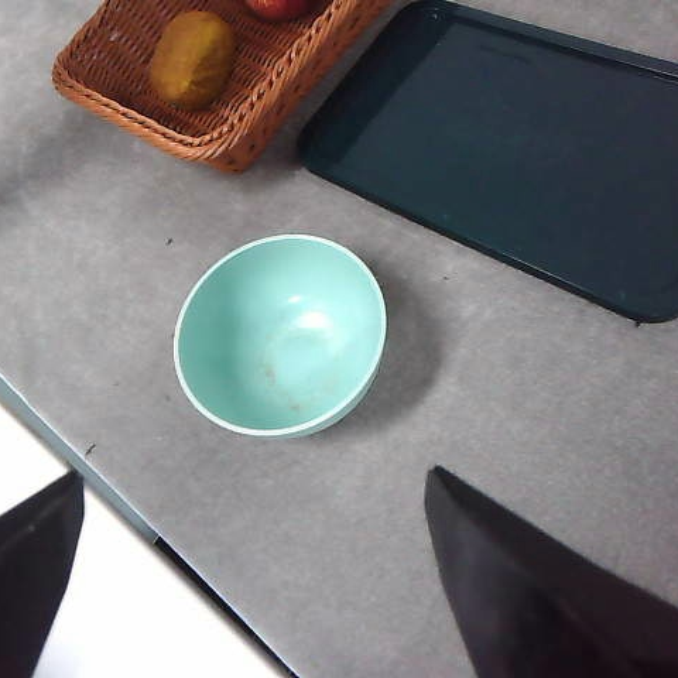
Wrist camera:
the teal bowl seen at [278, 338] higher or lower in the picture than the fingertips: higher
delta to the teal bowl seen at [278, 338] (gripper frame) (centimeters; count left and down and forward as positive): -1.5, 7.4, 27.0
